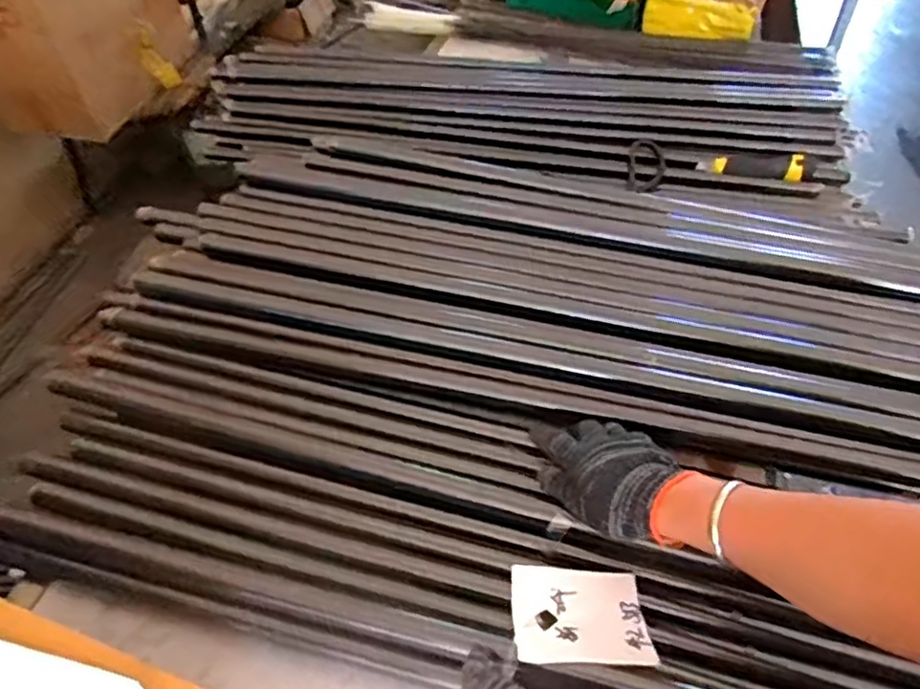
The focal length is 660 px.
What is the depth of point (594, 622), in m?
0.480
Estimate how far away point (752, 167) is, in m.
0.904
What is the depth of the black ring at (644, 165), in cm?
92.9
